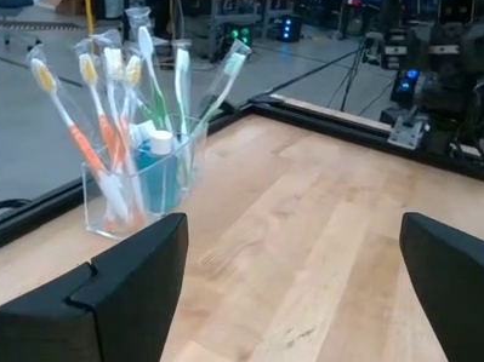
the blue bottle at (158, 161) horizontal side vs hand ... Left
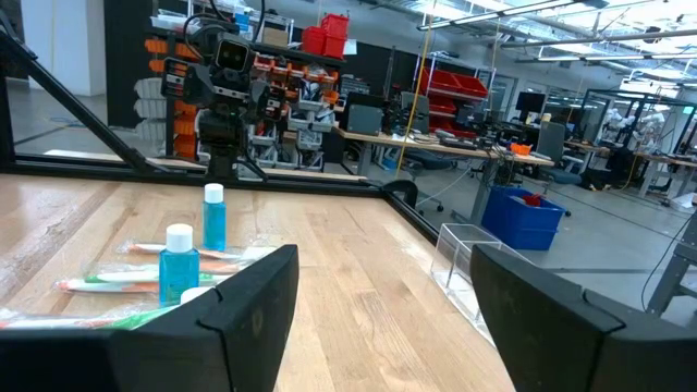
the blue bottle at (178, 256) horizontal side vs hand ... Left
